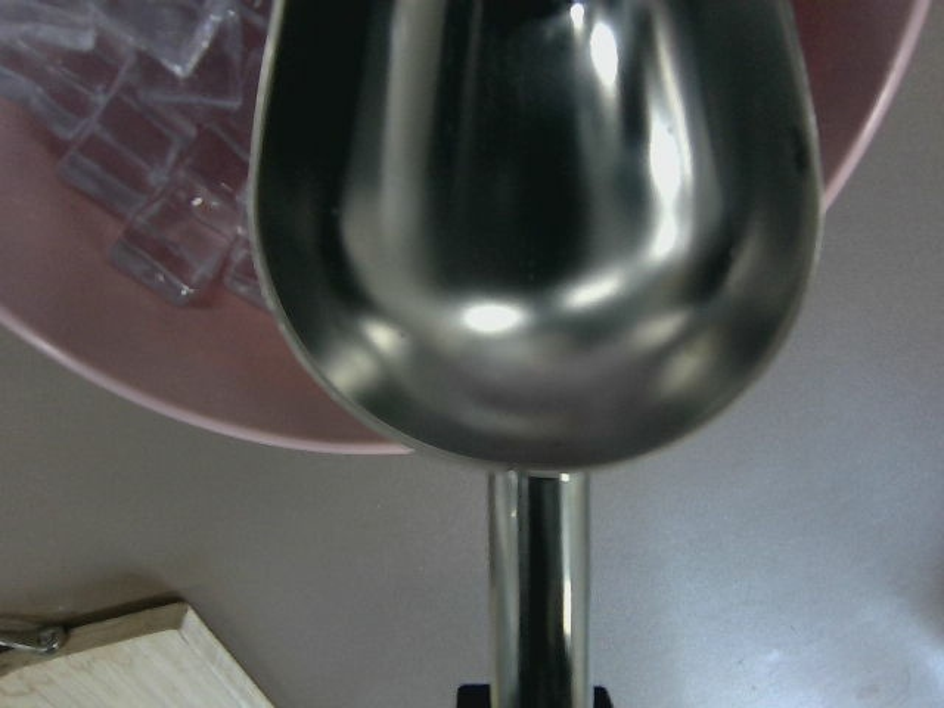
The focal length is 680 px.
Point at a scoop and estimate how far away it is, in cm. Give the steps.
Location: (536, 217)
Edges: (298, 354), (770, 354)
Size in pixels = 770 - 298 = 472 px
Real size ≈ 8.9 cm
Depth = focal length × real size / size in pixels = 680 × 8.9 / 472 = 12.8 cm
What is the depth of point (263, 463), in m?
0.290
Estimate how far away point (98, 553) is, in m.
0.310
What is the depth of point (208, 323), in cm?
19.7
